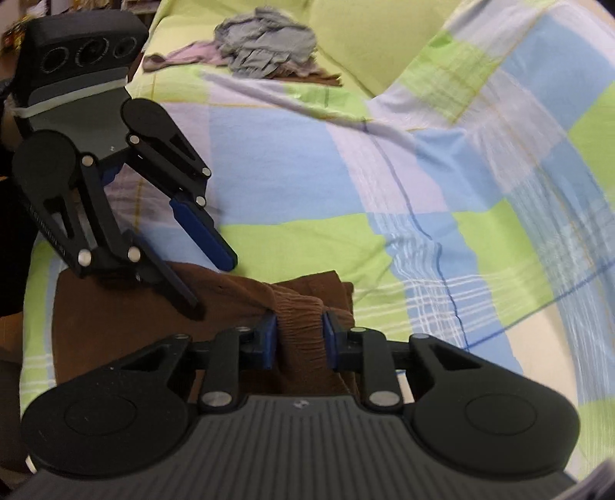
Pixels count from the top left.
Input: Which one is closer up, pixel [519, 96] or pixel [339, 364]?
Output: Pixel [339, 364].
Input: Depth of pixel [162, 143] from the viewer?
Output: 173 mm.
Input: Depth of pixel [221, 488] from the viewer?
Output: 33 mm.
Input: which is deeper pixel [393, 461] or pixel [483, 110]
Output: Pixel [483, 110].
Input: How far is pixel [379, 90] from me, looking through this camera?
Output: 490 mm.
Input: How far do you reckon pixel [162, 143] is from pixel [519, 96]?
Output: 486 mm.
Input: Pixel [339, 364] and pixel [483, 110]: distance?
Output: 467 mm.
